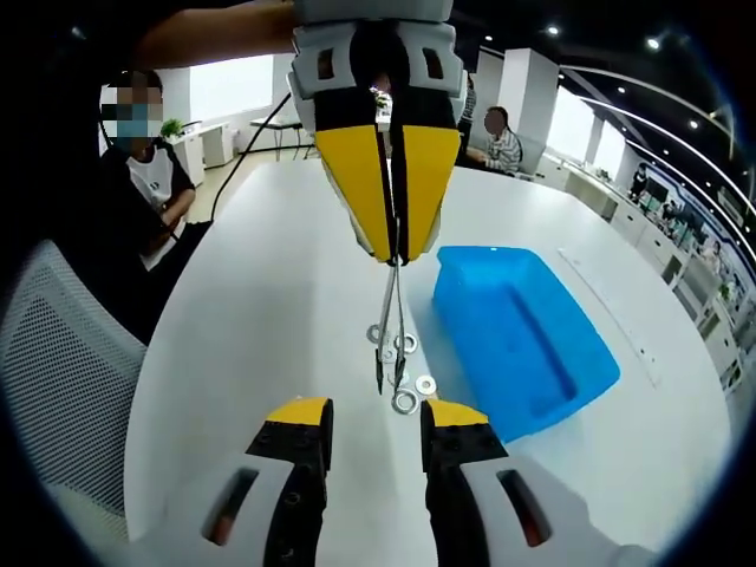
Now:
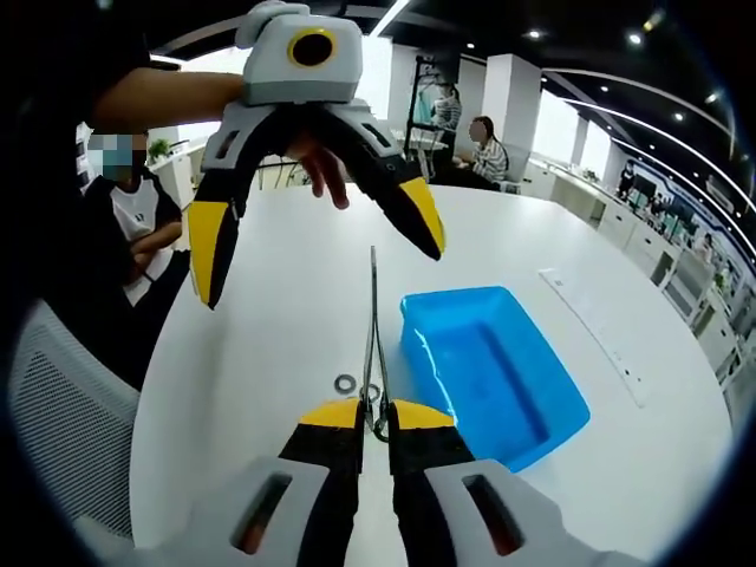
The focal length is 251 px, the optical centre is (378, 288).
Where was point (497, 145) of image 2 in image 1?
[512, 136]
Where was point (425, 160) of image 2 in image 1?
hidden
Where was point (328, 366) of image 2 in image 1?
[360, 316]
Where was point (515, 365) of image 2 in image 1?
[542, 326]
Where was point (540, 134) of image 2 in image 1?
[555, 129]
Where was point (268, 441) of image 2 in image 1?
[293, 392]
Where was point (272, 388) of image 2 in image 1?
[299, 335]
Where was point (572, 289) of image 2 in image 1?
[588, 270]
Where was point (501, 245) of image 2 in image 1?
[521, 222]
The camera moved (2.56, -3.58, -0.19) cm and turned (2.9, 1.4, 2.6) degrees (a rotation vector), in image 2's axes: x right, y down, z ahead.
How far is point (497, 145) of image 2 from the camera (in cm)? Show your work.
In image 1: (512, 136)
Lens distortion: too large to triangulate
Depth ≈ 177.8 cm
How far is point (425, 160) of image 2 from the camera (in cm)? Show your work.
In image 1: hidden, so can't triangulate
Depth ≈ 204.8 cm
